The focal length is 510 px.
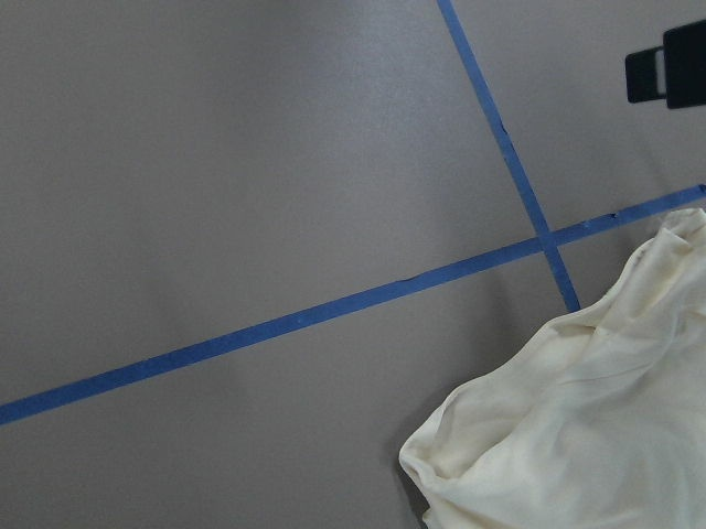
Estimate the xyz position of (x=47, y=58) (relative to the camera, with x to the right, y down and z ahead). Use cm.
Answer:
(-18.7, -12.8, 31.2)

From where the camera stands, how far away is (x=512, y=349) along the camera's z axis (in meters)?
0.314

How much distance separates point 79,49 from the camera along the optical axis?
0.316 meters

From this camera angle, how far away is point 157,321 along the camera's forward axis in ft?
0.944

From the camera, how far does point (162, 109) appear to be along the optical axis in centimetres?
31.5

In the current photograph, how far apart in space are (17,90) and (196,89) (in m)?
0.105

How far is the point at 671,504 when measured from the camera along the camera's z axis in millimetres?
296

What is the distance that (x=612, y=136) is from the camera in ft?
1.167

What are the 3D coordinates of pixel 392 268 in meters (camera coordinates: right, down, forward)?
(0.024, 0.001, 0.314)

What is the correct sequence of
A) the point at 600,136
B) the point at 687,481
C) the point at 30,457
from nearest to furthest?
1. the point at 30,457
2. the point at 687,481
3. the point at 600,136

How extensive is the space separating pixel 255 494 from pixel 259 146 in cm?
20.2

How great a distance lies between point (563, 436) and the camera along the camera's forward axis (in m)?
0.295

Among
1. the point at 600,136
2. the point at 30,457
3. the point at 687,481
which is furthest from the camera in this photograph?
the point at 600,136

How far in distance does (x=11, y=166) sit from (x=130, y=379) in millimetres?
142

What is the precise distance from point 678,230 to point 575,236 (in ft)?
0.219

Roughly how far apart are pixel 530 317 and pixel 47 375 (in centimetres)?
27.9

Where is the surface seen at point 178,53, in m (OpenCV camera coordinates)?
(-0.111, -0.136, 0.324)

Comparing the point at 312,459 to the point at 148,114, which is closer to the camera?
the point at 312,459

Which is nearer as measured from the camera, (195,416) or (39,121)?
(195,416)

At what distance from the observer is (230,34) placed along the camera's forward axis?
13.07 inches

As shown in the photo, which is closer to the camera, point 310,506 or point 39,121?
point 310,506

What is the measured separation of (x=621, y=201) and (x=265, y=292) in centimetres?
24.4

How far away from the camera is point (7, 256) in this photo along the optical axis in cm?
28.4
